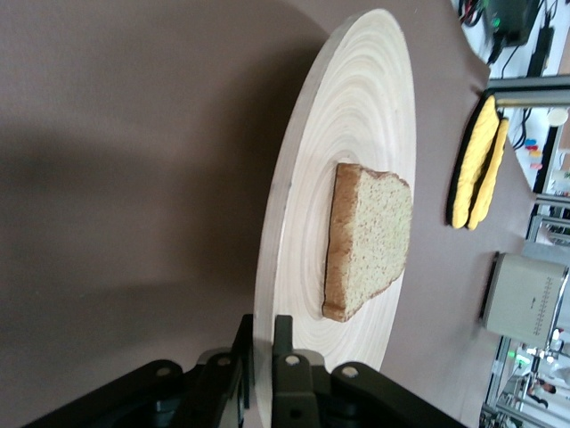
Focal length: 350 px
The camera is separated from the spot at column 523, row 227 by one hundred fifty centimetres.
Looking through the camera, the spot at column 209, row 329 is about twenty-three centimetres away.
As for the spot at column 103, row 259 and the spot at column 337, row 265, the farther away is the spot at column 337, row 265.
The distance between the lens and the toast near column 374, row 235 is twenty-eight centimetres.
The range from the camera to the spot at column 421, row 149 is forty-five centimetres.
In this image, the depth of the plate near column 356, row 116 is roughly twenty-six centimetres.
From the lens, the spot at column 175, row 372 is about eleven centimetres away.
